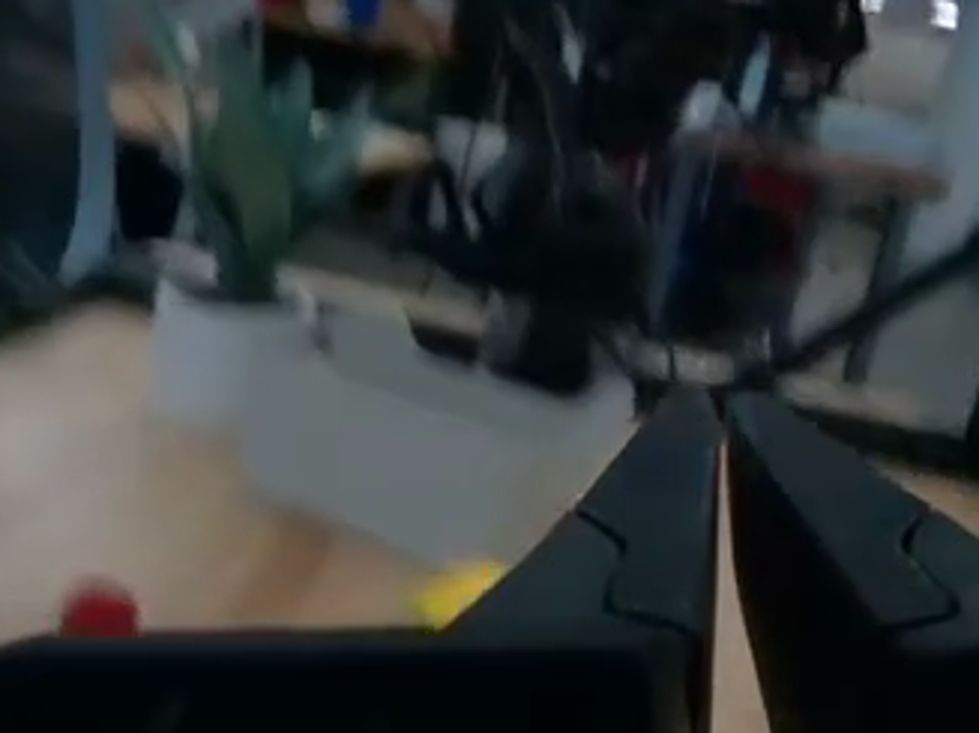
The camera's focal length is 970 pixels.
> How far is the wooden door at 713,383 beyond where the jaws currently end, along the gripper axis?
I don't see a wooden door.
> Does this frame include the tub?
Yes
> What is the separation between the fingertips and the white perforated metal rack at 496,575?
There isn't a white perforated metal rack in this view.
